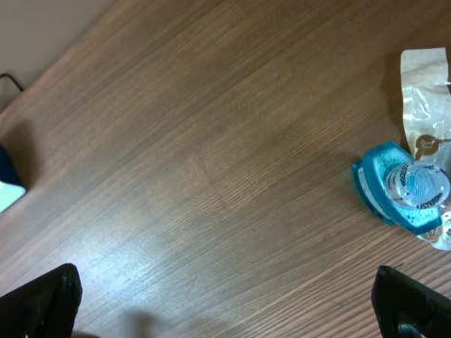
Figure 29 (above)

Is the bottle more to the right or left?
Right.
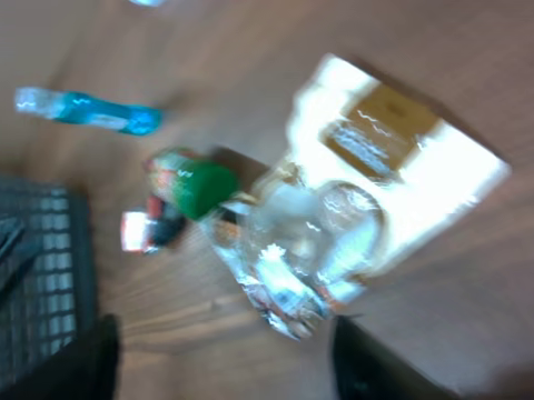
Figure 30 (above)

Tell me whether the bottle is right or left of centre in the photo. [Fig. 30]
Left.
